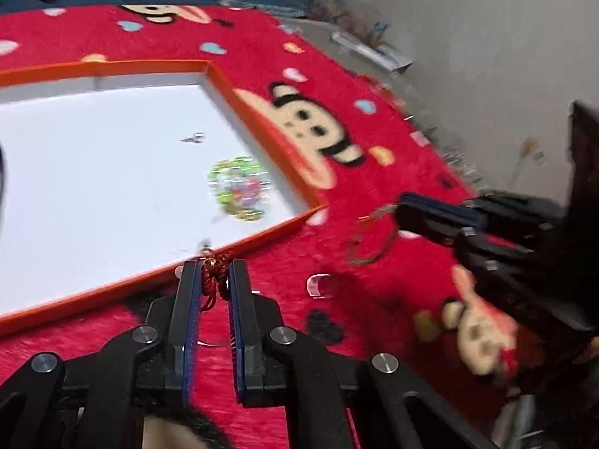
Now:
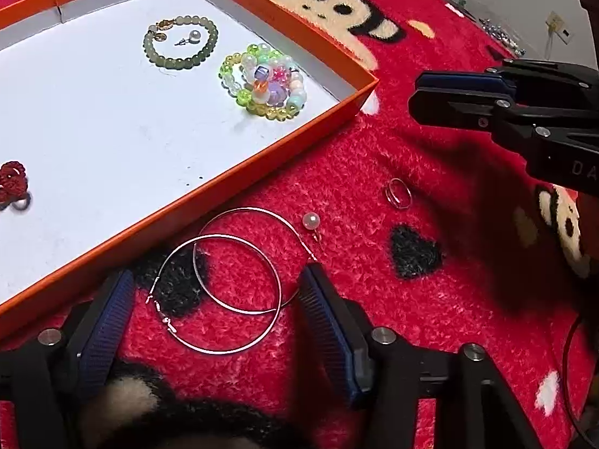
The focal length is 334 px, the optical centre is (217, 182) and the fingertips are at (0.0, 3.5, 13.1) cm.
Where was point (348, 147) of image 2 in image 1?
[292, 247]
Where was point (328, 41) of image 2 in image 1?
[295, 167]
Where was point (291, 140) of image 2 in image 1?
[251, 240]
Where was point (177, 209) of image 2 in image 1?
[170, 270]
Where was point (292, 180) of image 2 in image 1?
[246, 264]
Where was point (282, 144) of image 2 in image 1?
[245, 241]
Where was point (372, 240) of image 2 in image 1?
[294, 315]
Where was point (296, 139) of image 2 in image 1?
[255, 239]
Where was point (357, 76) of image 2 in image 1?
[310, 197]
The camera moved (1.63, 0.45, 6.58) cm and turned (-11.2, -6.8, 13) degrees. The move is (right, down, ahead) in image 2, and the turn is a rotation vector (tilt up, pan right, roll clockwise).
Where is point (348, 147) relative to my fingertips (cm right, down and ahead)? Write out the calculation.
Match in image 1: (292, 247)
Lens distortion: too large to triangulate
Depth by eye ≈ 17.2 cm
Right of the camera ≈ 7.2 cm
Down from the camera ≈ -1.9 cm
Offset = (right, down, depth) - fingertips = (7.2, -1.9, 17.2) - (0.0, 3.5, 13.1) = (7.2, -5.4, 4.1) cm
Between the fingers? no
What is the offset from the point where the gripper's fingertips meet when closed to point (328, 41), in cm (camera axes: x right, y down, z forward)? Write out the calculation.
Match in image 1: (295, 167)
Lens distortion: too large to triangulate
Depth by eye ≈ 17.7 cm
Right of the camera ≈ 6.5 cm
Down from the camera ≈ -8.3 cm
Offset = (right, down, depth) - fingertips = (6.5, -8.3, 17.7) - (0.0, 3.5, 13.1) = (6.5, -11.8, 4.6) cm
Between the fingers? no
